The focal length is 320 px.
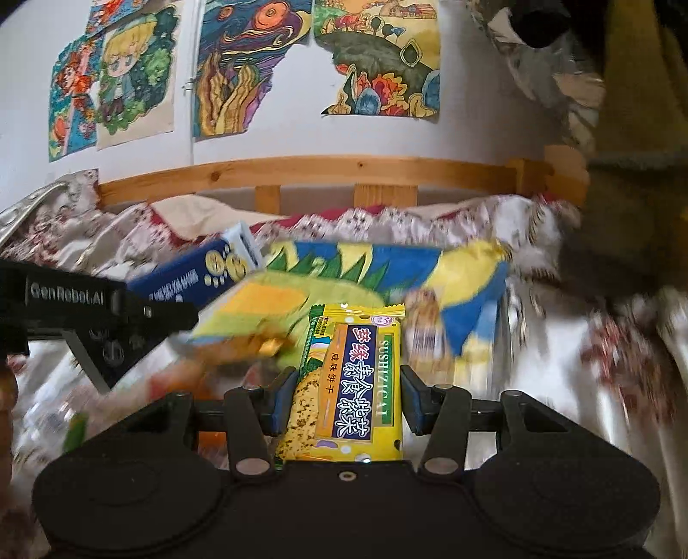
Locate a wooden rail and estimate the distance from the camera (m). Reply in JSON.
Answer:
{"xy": [309, 172], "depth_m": 0.557}

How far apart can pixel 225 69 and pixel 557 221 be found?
67.7cm

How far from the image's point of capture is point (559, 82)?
301 mm

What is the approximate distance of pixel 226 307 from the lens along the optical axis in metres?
0.41

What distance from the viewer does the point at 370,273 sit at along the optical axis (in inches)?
17.00

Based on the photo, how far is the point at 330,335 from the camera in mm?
153

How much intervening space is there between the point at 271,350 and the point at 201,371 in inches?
2.68

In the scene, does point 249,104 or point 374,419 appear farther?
point 249,104

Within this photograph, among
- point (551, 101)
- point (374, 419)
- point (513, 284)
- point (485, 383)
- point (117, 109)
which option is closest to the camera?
point (374, 419)

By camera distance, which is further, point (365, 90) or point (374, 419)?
point (365, 90)

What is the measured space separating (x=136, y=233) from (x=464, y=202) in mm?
586

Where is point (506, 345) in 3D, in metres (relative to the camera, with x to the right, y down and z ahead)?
(0.131, 0.039, 0.242)

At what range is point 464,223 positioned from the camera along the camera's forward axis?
0.49 meters

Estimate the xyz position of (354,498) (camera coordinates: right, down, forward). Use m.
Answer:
(0.001, 0.035, 0.049)

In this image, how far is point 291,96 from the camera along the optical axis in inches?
21.76

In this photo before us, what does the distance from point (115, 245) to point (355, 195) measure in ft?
1.49

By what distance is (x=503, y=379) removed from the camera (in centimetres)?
20.5

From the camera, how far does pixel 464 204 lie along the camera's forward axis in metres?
0.52
